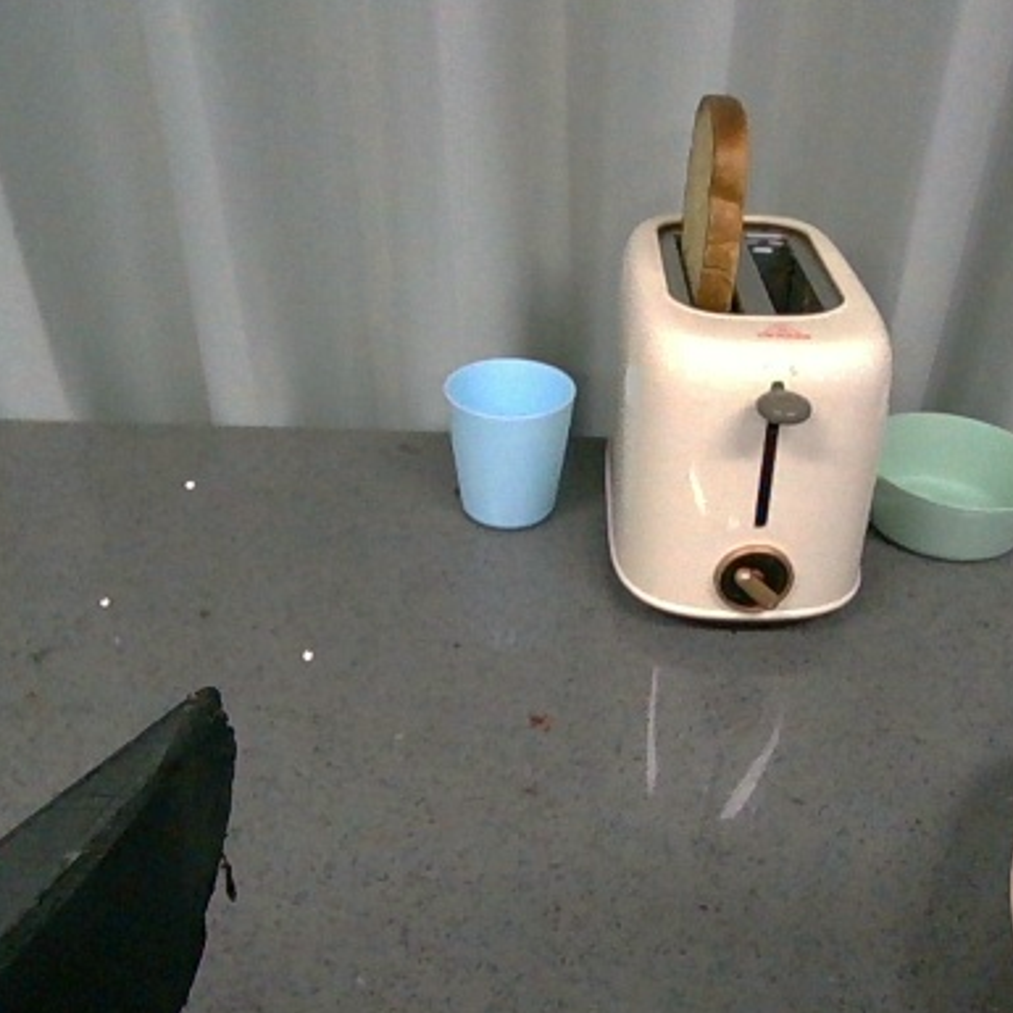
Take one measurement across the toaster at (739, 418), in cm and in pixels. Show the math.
Real size ≈ 12.8 cm
Edge pixels: (618, 408), (883, 431)
Size in pixels = √((883 − 618)² + (431 − 408)²) = 266 px
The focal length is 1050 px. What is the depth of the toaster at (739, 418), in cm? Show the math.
Depth = focal length × real size / size in pixels = 1050 × 12.8 / 266 = 50.5 cm
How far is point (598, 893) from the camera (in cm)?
41.5
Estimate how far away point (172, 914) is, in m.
0.09
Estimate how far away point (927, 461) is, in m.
0.71
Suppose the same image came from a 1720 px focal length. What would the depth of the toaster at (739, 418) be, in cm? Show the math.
Depth = focal length × real size / size in pixels = 1720 × 12.8 / 266 = 82.8 cm
